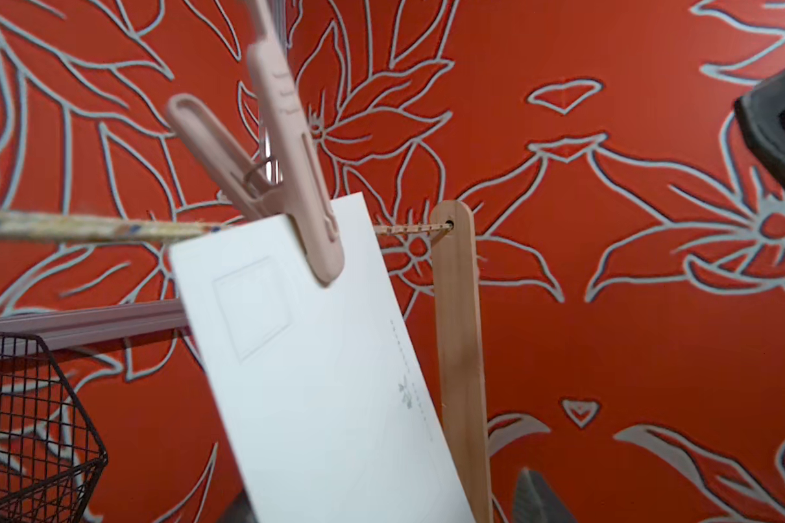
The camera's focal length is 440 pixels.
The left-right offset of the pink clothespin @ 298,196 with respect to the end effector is 2.1 cm left.
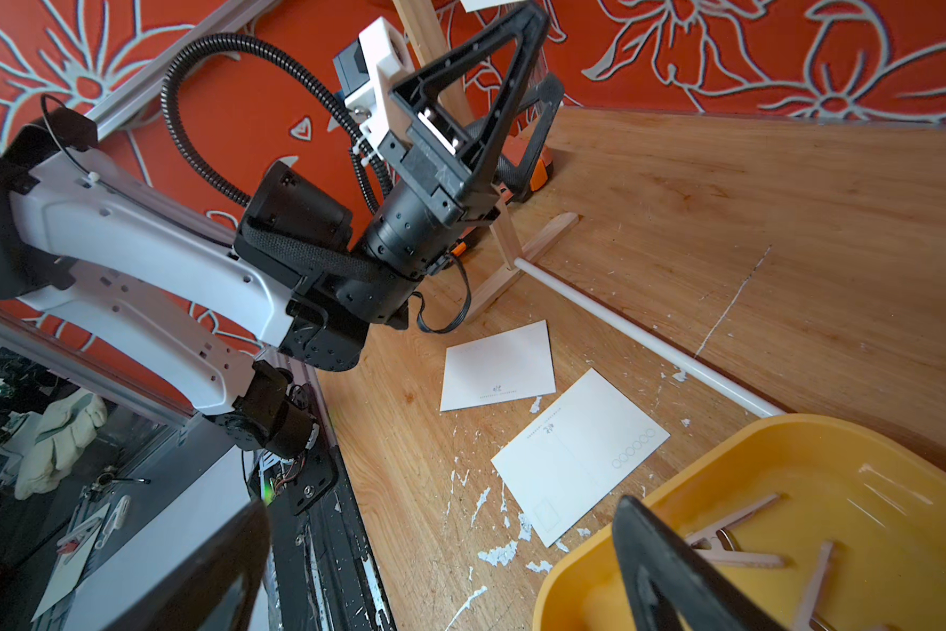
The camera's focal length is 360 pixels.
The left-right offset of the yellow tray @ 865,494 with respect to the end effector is 27.4 cm right.
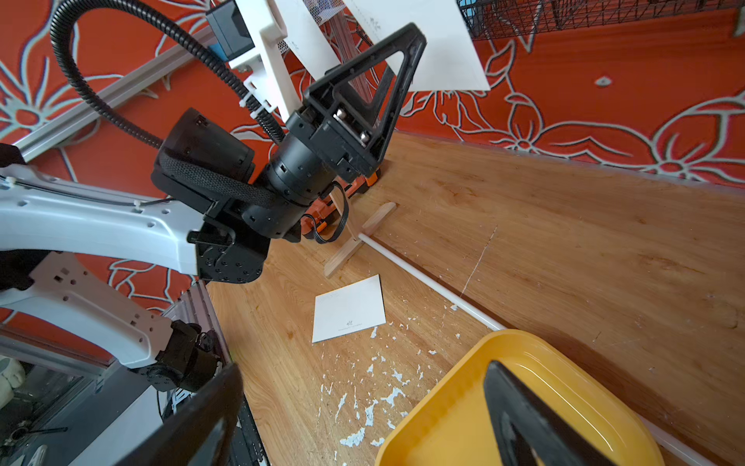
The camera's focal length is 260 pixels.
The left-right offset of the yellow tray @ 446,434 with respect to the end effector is 10.1 cm right.
